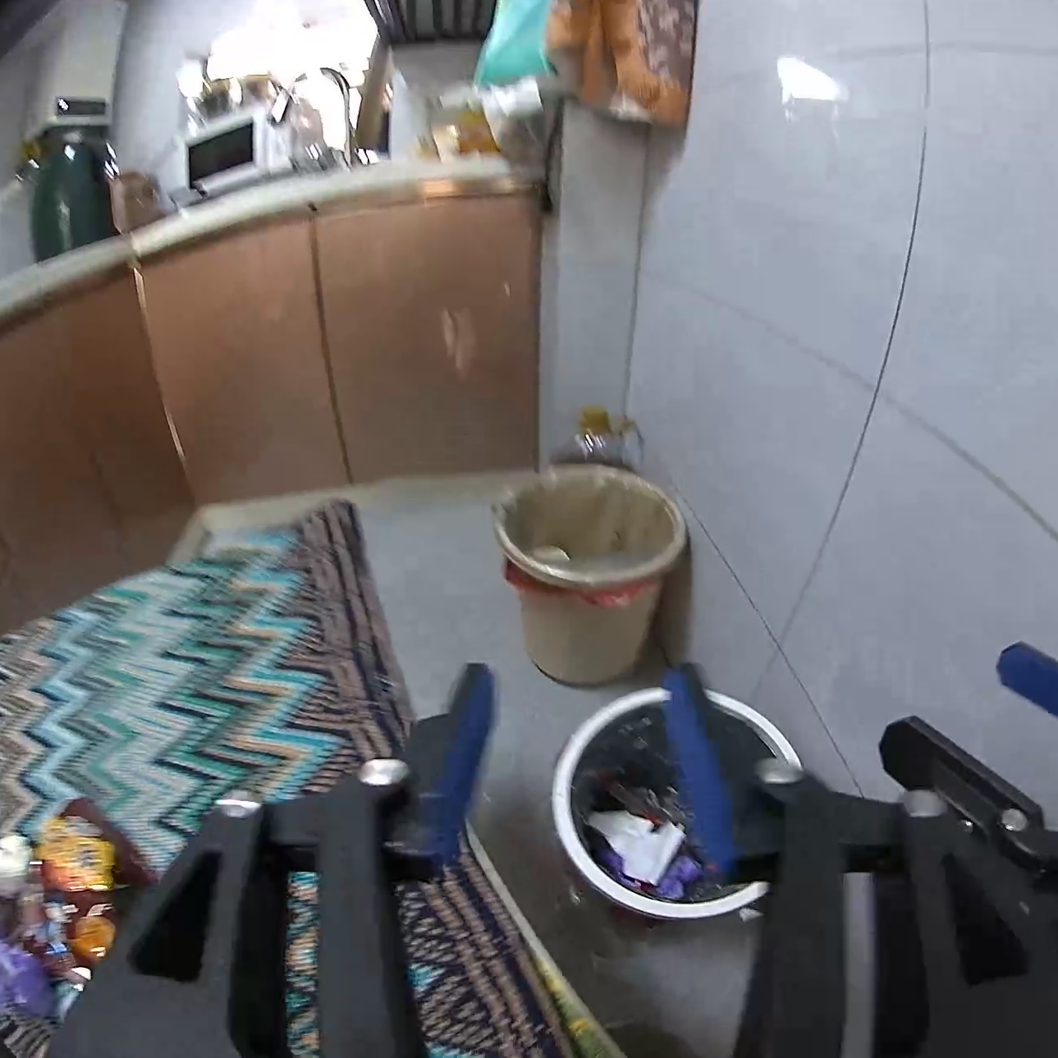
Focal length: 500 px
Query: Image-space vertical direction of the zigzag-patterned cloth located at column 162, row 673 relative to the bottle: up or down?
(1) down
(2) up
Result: (1) down
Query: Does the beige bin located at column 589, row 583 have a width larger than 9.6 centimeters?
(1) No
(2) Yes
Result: (2) Yes
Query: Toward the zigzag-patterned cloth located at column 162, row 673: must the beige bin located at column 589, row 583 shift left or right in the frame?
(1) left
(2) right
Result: (1) left
